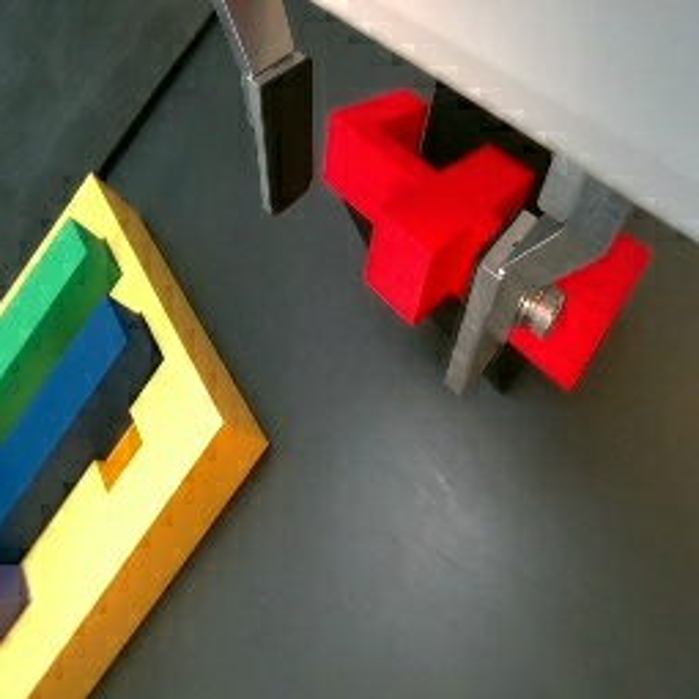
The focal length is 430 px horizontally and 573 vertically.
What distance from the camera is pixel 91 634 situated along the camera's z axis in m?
0.253

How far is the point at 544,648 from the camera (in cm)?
20.5

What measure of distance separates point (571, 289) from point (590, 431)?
7.5 cm

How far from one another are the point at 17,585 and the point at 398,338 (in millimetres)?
263

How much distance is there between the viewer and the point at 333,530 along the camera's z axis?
10.10 inches

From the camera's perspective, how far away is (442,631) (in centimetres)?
22.2

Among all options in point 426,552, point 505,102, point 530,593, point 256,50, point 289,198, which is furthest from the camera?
point 426,552

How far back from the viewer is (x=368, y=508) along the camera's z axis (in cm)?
25.2

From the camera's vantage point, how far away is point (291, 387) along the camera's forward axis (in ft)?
0.956

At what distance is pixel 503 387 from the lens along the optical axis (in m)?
0.235

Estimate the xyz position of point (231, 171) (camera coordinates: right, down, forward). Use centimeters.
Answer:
(-10.1, -11.5, 36.7)

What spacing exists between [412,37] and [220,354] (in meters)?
0.272

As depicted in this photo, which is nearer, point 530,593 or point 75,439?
point 530,593

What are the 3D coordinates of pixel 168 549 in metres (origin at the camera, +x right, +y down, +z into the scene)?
(-0.113, 0.094, 0.263)

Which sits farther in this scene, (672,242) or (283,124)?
(672,242)

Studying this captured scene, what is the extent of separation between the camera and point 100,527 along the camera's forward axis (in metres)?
0.252

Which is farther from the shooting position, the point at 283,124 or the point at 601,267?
the point at 601,267

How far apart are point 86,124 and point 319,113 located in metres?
0.245

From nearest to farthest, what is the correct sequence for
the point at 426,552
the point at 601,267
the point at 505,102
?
the point at 505,102 < the point at 601,267 < the point at 426,552

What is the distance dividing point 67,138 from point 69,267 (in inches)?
7.69

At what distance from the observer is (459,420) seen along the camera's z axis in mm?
247

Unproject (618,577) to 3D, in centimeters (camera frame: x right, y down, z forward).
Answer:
(12.6, 8.0, 20.2)

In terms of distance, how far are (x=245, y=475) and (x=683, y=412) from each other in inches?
9.59
